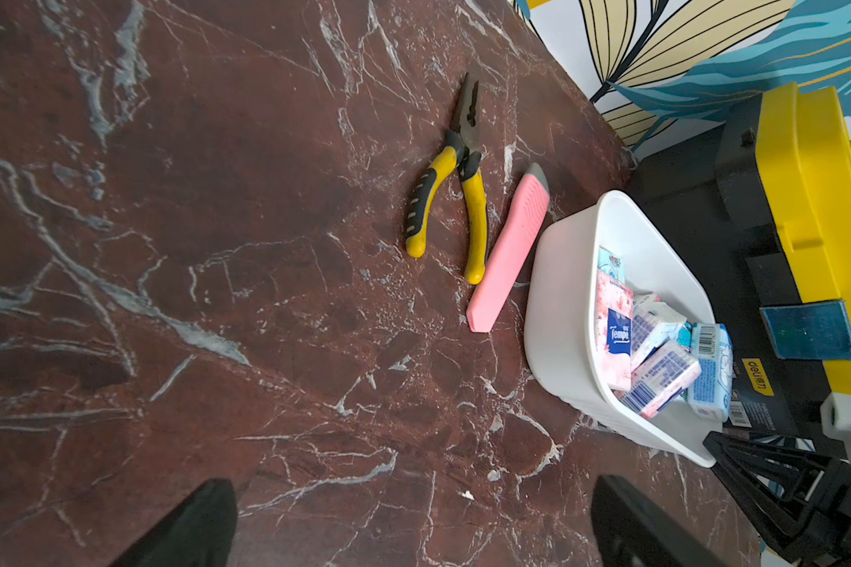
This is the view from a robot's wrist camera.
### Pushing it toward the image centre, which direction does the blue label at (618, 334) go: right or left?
left

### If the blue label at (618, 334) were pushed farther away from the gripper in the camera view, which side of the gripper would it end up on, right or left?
right

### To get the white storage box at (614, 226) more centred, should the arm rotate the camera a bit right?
yes

